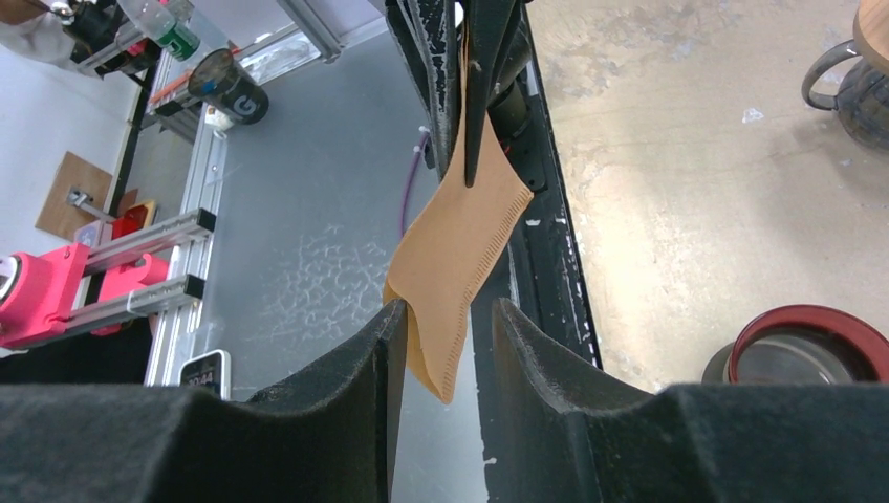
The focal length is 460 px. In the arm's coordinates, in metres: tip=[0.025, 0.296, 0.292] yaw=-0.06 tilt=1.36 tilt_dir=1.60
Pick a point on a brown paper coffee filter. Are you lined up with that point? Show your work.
Brown paper coffee filter: at (455, 240)
Where the gripper would land if lowered vertically: (591, 409)
Error right in the image ≈ 0.000 m
Error up in the image ≈ 0.026 m
Image right, in the arm's axes = (cos(yaw), sin(yaw)) = (cos(-0.06), sin(-0.06)) = (0.998, -0.060)
Image up, in the arm's axes = (-sin(yaw), cos(yaw)) = (0.060, 0.998)
Move = error right · image right + error up · image up = 0.000 · (0.998, -0.060) + 0.026 · (0.060, 0.998) = (0.002, 0.026) m
Goal = tip + move = (0.025, 0.296) + (0.002, 0.026) = (0.027, 0.322) m
Distance to move = √(0.002² + 0.026²) = 0.026 m
Lined up (within 0.02 m)? 0.026 ≥ 0.02, so no
